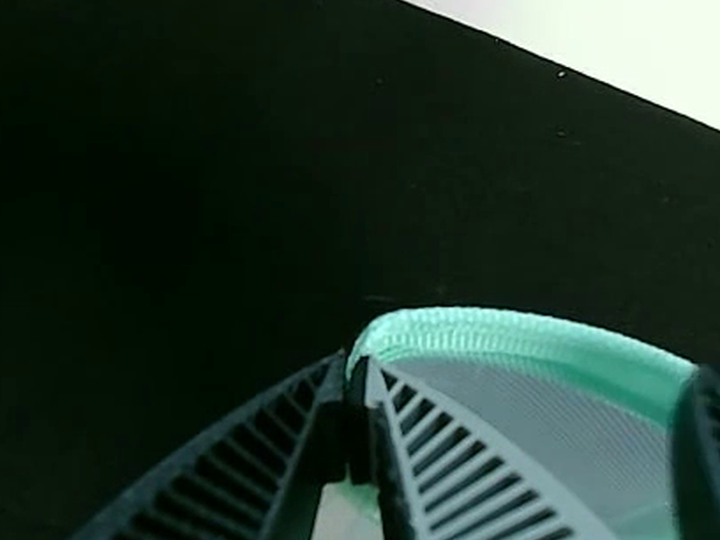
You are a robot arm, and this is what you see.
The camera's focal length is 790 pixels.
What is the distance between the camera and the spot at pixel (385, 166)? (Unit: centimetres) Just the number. 24.8
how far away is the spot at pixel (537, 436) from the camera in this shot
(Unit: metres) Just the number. 0.167
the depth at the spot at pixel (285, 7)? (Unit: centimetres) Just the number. 25.5
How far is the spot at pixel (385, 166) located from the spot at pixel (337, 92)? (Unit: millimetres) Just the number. 28
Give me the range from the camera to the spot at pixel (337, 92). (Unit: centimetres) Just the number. 25.2
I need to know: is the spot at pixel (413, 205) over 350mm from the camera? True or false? false
